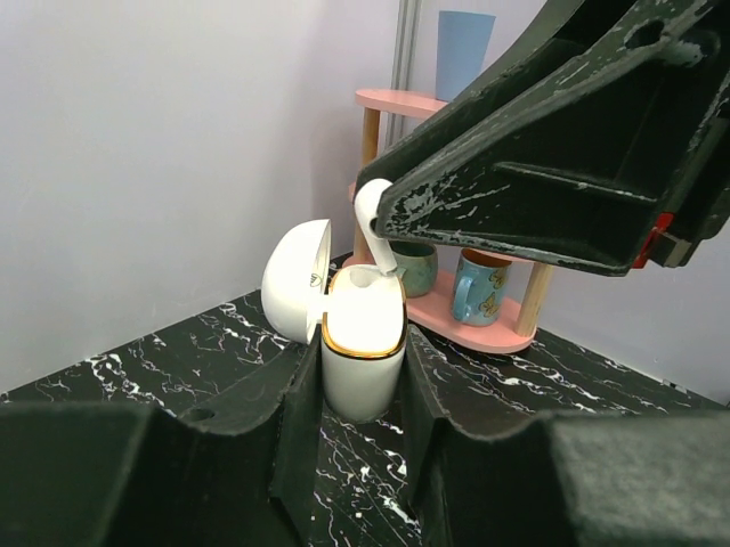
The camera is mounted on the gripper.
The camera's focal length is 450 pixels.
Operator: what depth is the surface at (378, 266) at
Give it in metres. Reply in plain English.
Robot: The camera is separated from the surface at (378, 266) by 0.136 metres.
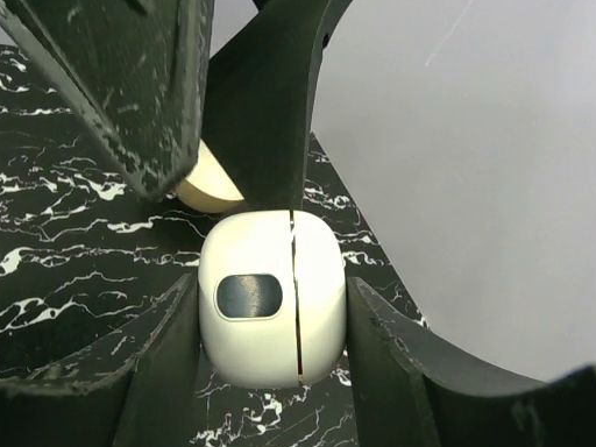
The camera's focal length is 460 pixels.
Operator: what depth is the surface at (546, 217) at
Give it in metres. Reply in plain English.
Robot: The camera is separated from the surface at (546, 217) by 0.567 metres.
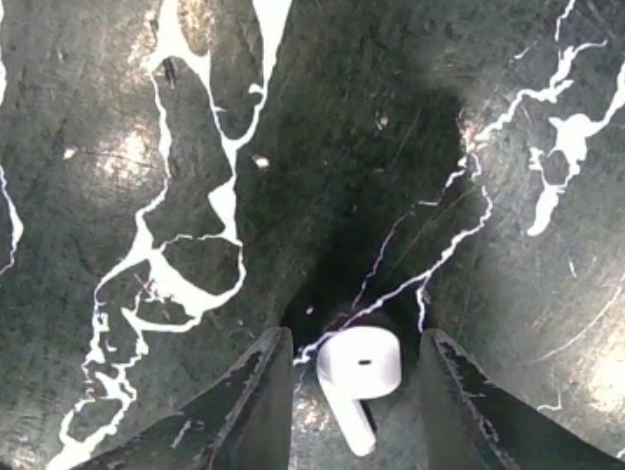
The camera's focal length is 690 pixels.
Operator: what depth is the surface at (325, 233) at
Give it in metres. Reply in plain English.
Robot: The camera is separated from the surface at (325, 233) by 0.146 metres.
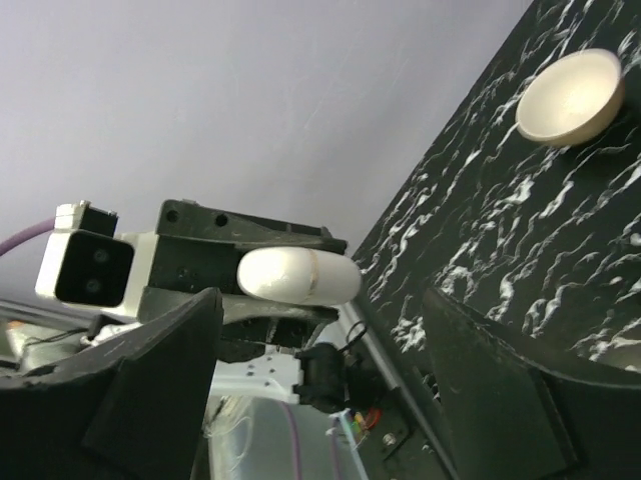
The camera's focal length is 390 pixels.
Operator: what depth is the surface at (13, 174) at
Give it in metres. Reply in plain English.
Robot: The camera is separated from the surface at (13, 174) by 0.602 metres.
